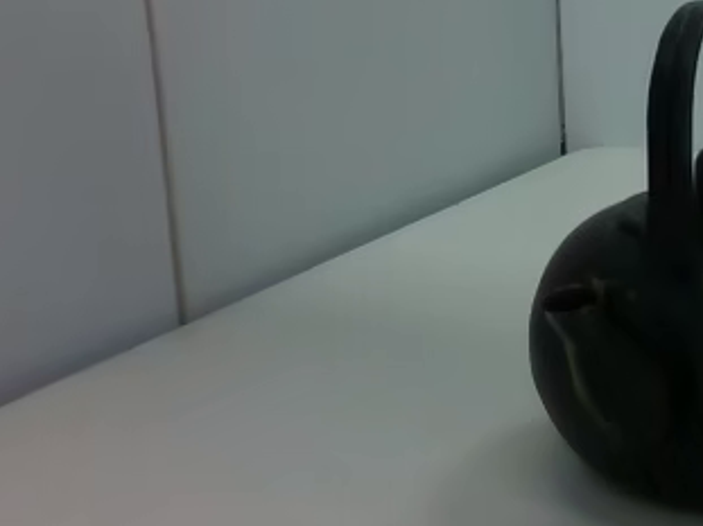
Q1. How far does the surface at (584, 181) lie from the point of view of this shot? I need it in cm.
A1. approx. 87.5 centimeters

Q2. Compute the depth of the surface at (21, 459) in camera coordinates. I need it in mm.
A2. approx. 531 millimeters

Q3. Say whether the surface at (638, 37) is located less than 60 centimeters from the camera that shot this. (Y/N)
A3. N

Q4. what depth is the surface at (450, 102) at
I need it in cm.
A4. approx. 84.2 centimeters

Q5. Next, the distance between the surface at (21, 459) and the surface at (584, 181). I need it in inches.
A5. approx. 18.0 inches

